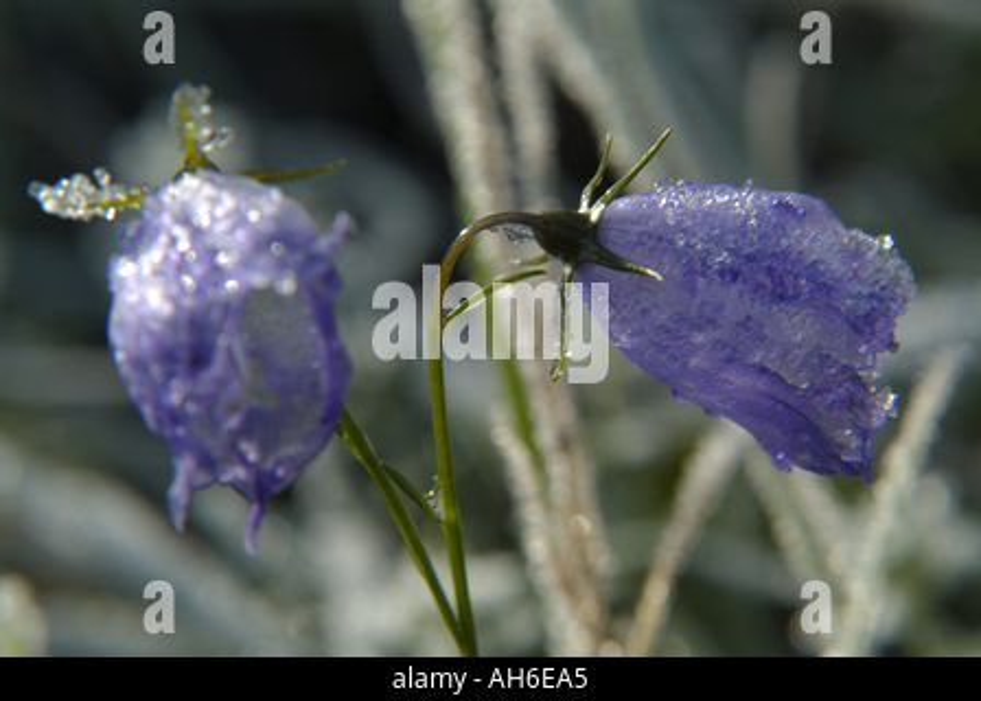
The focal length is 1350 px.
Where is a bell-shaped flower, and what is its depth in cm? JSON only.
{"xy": [739, 307], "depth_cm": 6.8}
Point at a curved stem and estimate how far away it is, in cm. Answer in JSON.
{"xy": [445, 423], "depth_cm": 6.8}
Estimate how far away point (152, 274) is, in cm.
5.9
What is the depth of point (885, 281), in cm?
6.8
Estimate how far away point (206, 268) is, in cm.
5.9
